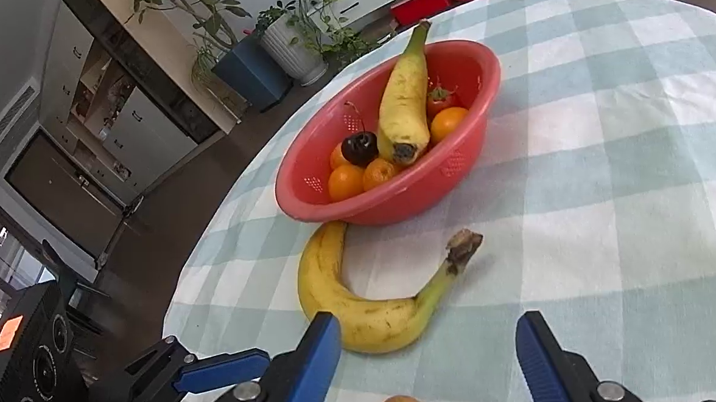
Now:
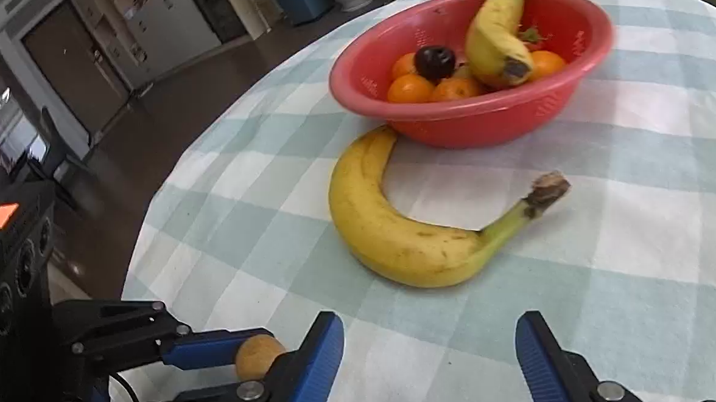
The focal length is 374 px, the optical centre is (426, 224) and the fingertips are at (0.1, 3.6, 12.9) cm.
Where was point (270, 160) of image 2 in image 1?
[253, 265]
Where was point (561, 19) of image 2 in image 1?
[459, 70]
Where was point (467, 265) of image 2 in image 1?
[408, 328]
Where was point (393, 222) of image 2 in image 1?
[345, 306]
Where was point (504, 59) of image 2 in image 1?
[393, 146]
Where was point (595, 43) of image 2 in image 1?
[483, 88]
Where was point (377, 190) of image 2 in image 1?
[333, 278]
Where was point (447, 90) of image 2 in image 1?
[373, 172]
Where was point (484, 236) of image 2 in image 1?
[418, 301]
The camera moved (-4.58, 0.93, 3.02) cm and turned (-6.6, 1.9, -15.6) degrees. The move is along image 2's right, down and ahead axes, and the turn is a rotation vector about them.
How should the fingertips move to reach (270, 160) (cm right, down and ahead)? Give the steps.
Same point in image 1: (253, 265)
Lens distortion: too large to triangulate
Depth by eye: about 31.1 cm
Right of the camera: about -14.0 cm
Down from the camera: about -5.7 cm
From the fingertips = (right, down, depth) - fingertips = (-14.0, -5.7, 31.1) - (0.1, 3.6, 12.9) = (-14.1, -9.3, 18.2) cm
Between the fingers? no
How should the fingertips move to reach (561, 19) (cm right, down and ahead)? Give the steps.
Same point in image 1: (459, 70)
Lens distortion: too large to triangulate
Depth by eye: about 24.1 cm
Right of the camera: about 10.3 cm
Down from the camera: about -15.6 cm
From the fingertips = (right, down, depth) - fingertips = (10.3, -15.6, 24.1) - (0.1, 3.6, 12.9) = (10.2, -19.2, 11.2) cm
Between the fingers? no
